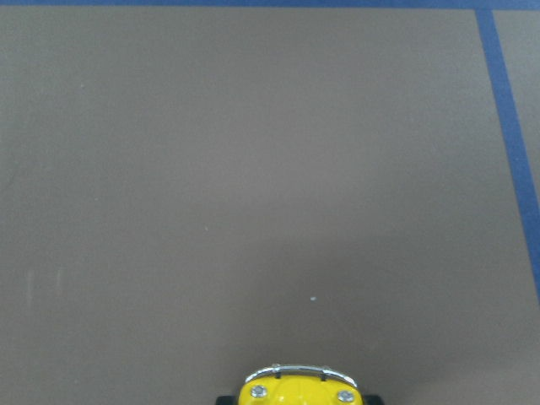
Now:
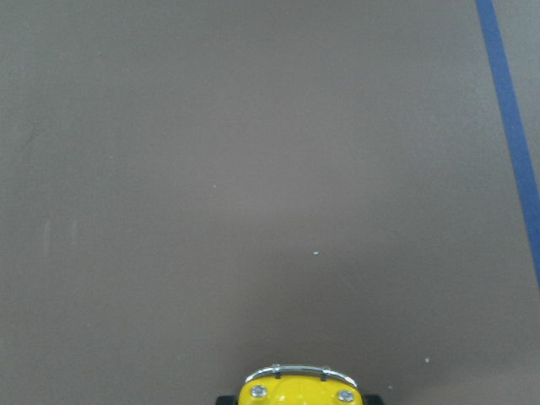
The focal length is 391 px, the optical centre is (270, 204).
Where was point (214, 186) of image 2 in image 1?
[201, 215]
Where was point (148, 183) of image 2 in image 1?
[130, 214]
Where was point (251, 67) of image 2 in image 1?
[239, 86]
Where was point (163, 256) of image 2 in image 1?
[147, 293]
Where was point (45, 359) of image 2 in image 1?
out of view
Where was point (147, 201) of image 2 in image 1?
[129, 234]
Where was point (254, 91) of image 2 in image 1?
[242, 112]
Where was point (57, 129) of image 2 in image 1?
[33, 158]
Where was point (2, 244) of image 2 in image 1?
out of view
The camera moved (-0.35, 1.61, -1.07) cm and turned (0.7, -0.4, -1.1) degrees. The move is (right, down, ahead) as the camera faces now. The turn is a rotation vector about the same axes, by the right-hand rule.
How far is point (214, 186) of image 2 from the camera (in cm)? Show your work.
In image 1: (201, 215)
Lens distortion: small
With the camera's turn undone = (201, 215) rotated by (-0.7, 0.4, 1.1) degrees = (204, 218)
Shift in y = 218 − 186 = 32 px
Pixels from centre = 218 − 204 = 14 px
Depth = (focal length × move down − pixels from centre × move ahead) ÷ shift = (391 × 1.61 − 14 × (-1.07)) ÷ 32 = (629.51 − (-14.98)) ÷ 32 = 644.49 ÷ 32 = 20.1 cm
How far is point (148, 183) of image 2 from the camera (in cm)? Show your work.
In image 1: (130, 214)
Lens distortion: small
With the camera's turn undone = (130, 214) rotated by (-0.7, 0.4, 1.1) degrees = (133, 216)
Shift in y = 216 − 183 = 33 px
Pixels from centre = 216 − 204 = 12 px
Depth = (focal length × move down − pixels from centre × move ahead) ÷ shift = (391 × 1.61 − 12 × (-1.07)) ÷ 33 = (629.51 − (-12.84)) ÷ 33 = 642.35 ÷ 33 = 19.5 cm
